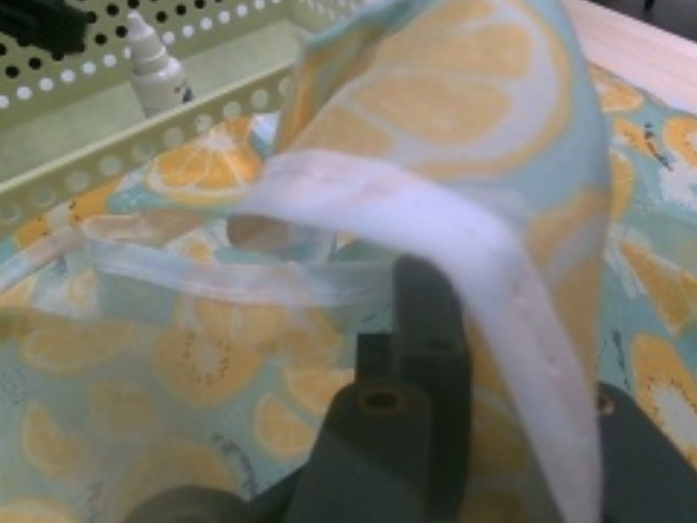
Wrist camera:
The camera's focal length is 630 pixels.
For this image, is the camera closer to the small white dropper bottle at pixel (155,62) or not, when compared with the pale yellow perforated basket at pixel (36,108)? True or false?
True.

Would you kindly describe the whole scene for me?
A dark gripper is at a piece of blue-green fabric printed with orange and yellow fruit slices and edged with a pale band. More fabric with the same kind of print is spread around it. Behind it is a pale yellow-green perforated basket with a small white bottle in it.

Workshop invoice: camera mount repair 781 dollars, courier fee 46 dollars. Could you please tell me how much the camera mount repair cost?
781 dollars

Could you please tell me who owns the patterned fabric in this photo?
I can't tell from the photo.

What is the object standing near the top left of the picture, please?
A small white bottle

